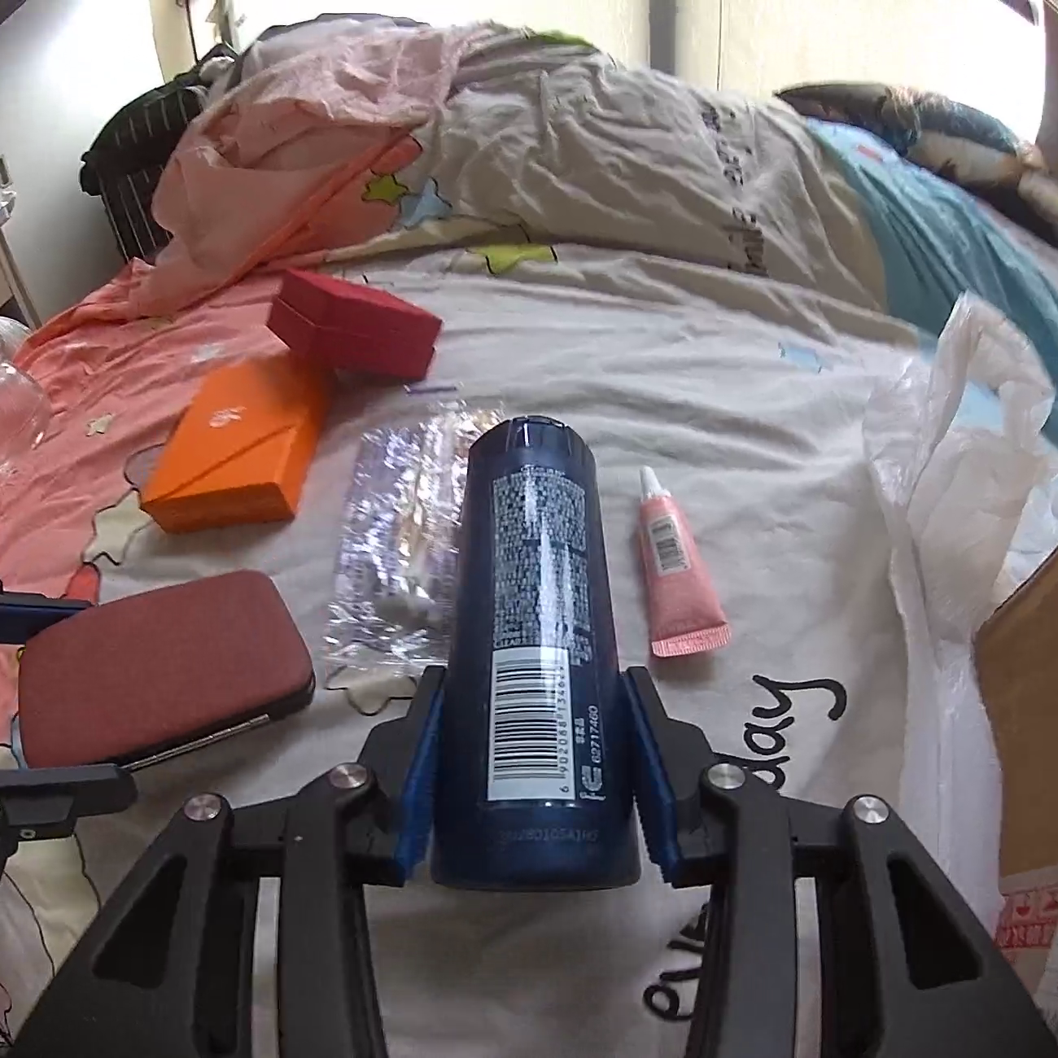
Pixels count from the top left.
To end up at the pink tube, should the white plastic bag at (956,490) be nudged left or right?
(A) right (B) left
B
To reach the orange box at (238,456), which way would the dark blue bottle need to slide across the image, right or left?
(A) right (B) left
B
Using the dark blue bottle as the baseline, is the white plastic bag at (956,490) farther from the camera or closer to it?
(A) farther (B) closer
A
Taking the dark blue bottle as the reference, is the orange box at (238,456) farther or closer from the camera's point of view?
(A) closer (B) farther
B
Depth relative to the camera, the pink tube vs the dark blue bottle: closer or farther?
(A) closer (B) farther
B
State which way the dark red box at (346,325) must move sideways for it to be horizontally centred in the photo.
(A) right (B) left
A
Would the gripper, opening to 6 centimetres, be wide enough for the dark blue bottle?
(A) No (B) Yes
B
